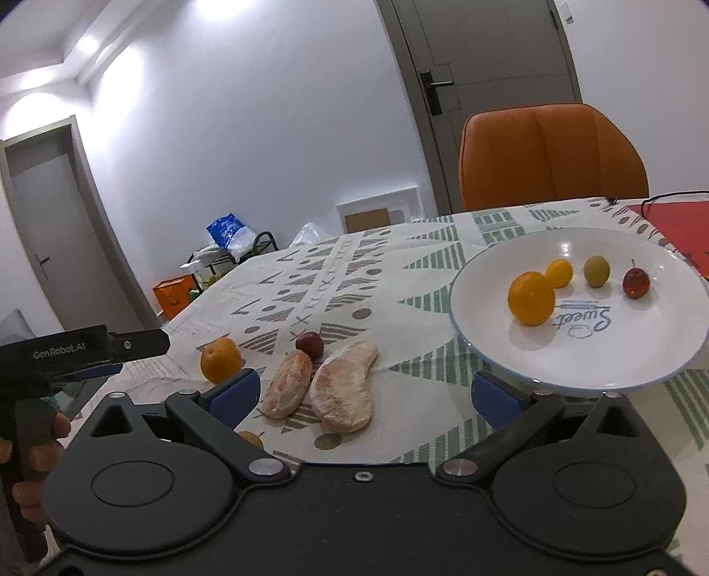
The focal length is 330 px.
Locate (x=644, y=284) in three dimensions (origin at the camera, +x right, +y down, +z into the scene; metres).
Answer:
(0.224, -0.007, 0.192)

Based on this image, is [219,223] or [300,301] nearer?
[300,301]

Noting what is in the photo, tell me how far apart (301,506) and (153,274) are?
117.10 inches

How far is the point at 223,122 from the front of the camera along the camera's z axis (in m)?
1.67

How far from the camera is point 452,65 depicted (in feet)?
4.19

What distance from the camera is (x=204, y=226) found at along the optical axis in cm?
206.6

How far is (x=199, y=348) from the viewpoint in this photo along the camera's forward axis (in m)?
0.35

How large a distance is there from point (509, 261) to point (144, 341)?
0.968ft

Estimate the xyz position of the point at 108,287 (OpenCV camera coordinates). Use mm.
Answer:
(-2089, -42, 2111)

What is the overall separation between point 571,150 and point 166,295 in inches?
104.95

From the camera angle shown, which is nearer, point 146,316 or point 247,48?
point 247,48

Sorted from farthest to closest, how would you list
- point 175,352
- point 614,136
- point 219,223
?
point 219,223
point 614,136
point 175,352

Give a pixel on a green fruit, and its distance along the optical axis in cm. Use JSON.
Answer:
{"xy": [596, 271], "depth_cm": 22.8}

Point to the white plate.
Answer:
(488, 346)

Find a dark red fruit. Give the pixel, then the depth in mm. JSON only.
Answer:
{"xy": [309, 346], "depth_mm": 276}

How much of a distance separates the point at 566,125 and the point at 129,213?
9.500ft

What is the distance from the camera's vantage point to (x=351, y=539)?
40 mm

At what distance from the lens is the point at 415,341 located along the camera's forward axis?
0.26 metres

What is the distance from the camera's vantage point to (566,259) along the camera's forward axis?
0.857 ft

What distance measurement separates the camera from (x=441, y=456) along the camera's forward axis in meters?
0.16
